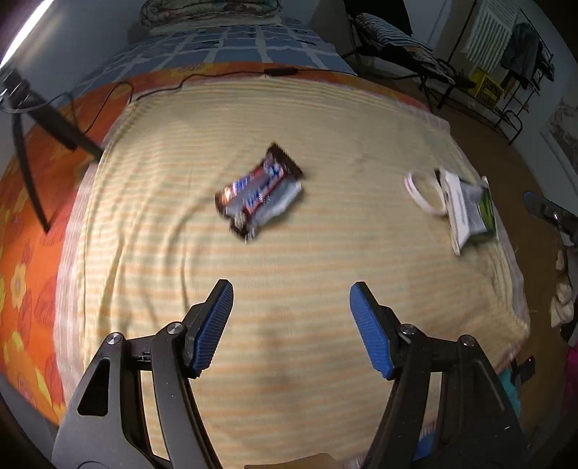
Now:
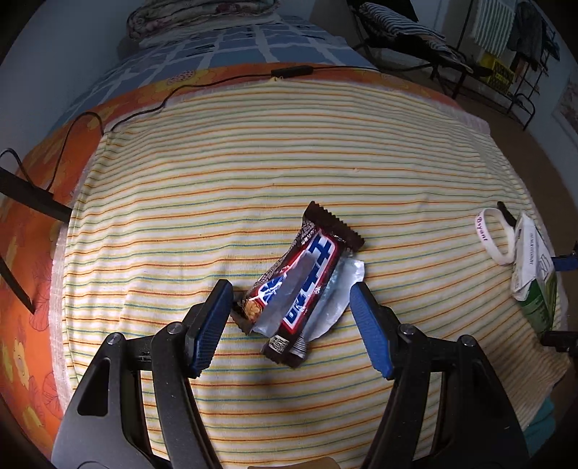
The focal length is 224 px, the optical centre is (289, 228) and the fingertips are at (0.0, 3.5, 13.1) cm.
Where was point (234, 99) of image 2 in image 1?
[233, 87]
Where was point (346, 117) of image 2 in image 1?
[311, 105]
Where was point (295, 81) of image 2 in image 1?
[280, 78]
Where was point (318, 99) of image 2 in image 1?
[294, 92]
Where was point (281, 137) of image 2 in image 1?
[263, 114]
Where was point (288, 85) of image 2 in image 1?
[275, 81]
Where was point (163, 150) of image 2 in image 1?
[179, 116]
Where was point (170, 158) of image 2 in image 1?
[185, 121]
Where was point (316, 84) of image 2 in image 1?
[296, 82]
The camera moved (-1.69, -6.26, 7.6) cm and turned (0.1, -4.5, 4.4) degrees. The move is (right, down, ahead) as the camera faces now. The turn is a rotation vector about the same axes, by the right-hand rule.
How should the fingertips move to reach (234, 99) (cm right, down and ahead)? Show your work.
Same point in image 1: (233, 87)
Lens distortion: too large to triangulate
Depth by eye ≈ 20.6 cm
Right of the camera ≈ -5.9 cm
Down from the camera ≈ -14.0 cm
From the fingertips = (right, down, depth) - fingertips = (-5.9, -14.0, 20.6) - (0.0, 3.5, 13.1) = (-5.9, -17.5, 7.5) cm
If I closed now, would that point be between the fingertips? no
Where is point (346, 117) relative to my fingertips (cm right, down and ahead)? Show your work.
Same point in image 1: (311, 105)
Lens distortion: too large to triangulate
Depth by eye ≈ 20.2 cm
Right of the camera ≈ 5.7 cm
Down from the camera ≈ -11.4 cm
From the fingertips = (right, down, depth) - fingertips = (5.7, -11.4, 20.2) - (0.0, 3.5, 13.1) = (5.7, -14.9, 7.1) cm
If I closed now, would that point be between the fingertips? no
